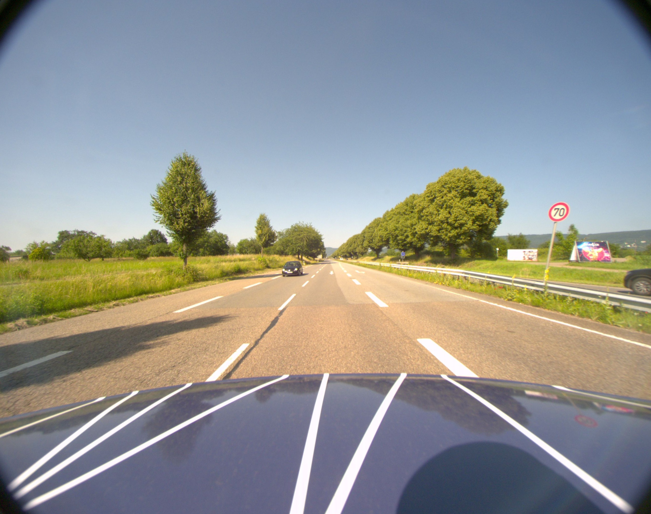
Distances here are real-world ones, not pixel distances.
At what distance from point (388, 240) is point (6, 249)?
8478cm

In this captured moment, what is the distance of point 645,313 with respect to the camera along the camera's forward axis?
5032mm

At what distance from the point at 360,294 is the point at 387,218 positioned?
59.1m

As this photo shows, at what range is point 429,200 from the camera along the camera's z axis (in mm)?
41131

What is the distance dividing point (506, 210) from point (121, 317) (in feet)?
147

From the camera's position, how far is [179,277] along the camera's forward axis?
16.3 m

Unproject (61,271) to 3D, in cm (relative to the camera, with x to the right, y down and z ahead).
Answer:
(-1675, 74, 1442)

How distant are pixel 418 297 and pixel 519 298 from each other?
3188mm

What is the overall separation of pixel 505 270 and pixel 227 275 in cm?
2882

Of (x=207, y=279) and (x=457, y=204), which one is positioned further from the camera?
(x=457, y=204)

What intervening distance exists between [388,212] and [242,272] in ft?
166

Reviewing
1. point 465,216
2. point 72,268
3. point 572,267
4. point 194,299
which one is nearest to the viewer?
point 194,299

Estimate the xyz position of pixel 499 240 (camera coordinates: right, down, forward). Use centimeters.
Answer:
(3530, -389, 4672)

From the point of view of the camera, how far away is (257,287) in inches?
555

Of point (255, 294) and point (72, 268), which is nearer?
point (255, 294)

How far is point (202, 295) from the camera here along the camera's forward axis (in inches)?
456

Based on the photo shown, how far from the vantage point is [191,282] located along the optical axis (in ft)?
55.4

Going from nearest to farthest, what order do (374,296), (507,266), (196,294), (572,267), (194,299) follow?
(374,296)
(194,299)
(196,294)
(572,267)
(507,266)

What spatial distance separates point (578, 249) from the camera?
987 inches

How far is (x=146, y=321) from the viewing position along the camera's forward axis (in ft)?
22.4

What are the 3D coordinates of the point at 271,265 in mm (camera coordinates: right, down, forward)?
(-9364, 960, 38952)

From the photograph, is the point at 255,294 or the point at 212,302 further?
the point at 255,294

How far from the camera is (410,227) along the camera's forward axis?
1740 inches
